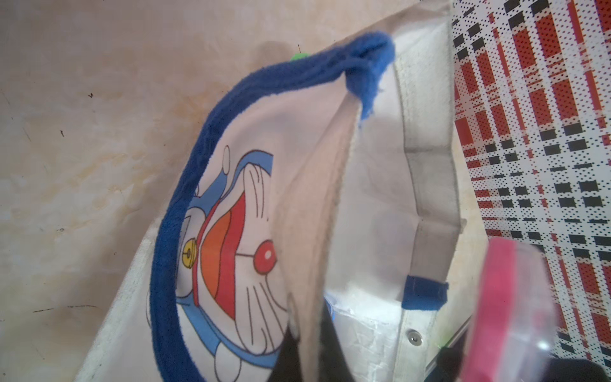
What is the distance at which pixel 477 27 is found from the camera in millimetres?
481

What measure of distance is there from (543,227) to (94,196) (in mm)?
840

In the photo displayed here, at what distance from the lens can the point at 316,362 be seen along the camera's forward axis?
0.205 ft

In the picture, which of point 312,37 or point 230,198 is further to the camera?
point 312,37

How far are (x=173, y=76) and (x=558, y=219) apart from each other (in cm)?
78.9

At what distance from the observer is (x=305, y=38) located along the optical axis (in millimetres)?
369

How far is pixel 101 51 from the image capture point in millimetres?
252

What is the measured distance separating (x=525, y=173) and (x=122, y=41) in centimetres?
78.4

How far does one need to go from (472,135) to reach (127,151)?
28.31 inches

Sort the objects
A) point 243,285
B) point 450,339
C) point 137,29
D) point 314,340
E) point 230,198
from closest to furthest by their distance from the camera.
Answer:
point 314,340 → point 243,285 → point 230,198 → point 137,29 → point 450,339

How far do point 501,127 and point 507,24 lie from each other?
0.199 m

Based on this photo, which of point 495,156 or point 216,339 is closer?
point 216,339

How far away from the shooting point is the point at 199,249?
0.561 ft

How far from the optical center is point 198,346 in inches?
5.89

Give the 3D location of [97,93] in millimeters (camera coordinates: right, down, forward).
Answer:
(-243, -103, 247)

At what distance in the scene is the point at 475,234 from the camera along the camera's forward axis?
52.1 centimetres

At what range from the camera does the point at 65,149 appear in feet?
0.762

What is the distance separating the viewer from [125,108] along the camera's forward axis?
25.7 cm

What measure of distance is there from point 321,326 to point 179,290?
0.159m

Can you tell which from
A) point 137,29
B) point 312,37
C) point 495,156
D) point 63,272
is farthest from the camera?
point 495,156

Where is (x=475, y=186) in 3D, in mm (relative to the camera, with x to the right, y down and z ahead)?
(466, -4, 592)

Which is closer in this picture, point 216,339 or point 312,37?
point 216,339

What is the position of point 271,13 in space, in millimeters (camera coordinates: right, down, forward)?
(-59, -266, 347)
